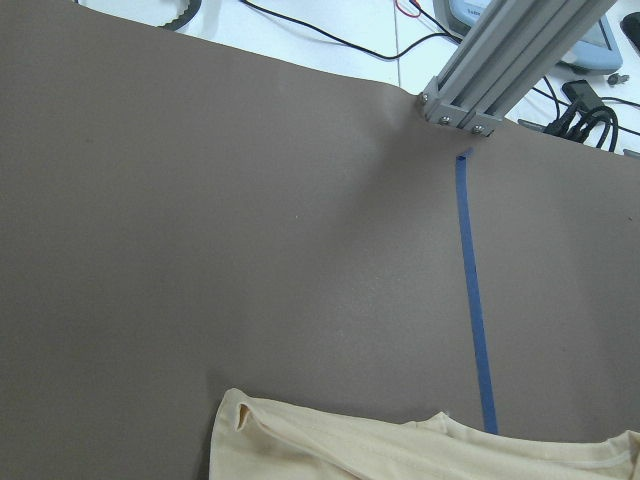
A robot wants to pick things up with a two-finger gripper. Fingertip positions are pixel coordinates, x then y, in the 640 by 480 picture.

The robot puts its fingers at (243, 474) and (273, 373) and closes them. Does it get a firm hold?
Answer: Yes

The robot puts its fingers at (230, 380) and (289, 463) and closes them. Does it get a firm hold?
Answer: No

